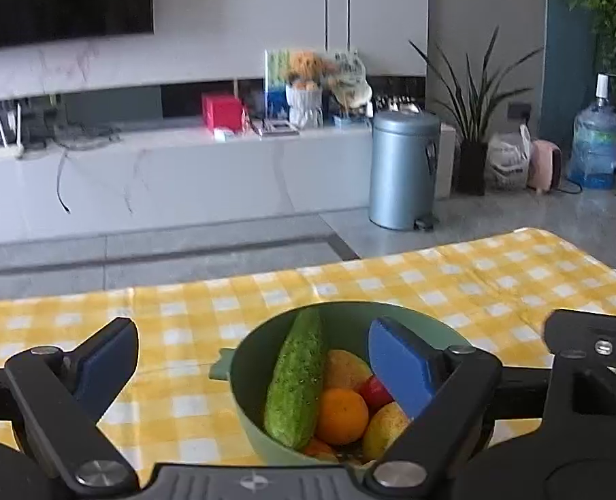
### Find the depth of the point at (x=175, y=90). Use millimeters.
1859 mm.

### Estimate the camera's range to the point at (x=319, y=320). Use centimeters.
42.7 cm.

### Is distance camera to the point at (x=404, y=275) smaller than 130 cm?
Yes.

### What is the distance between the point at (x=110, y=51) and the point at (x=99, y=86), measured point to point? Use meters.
0.145 m.

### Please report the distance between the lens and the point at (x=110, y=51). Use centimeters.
166.8 cm.

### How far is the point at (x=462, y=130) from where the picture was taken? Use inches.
84.9 in.

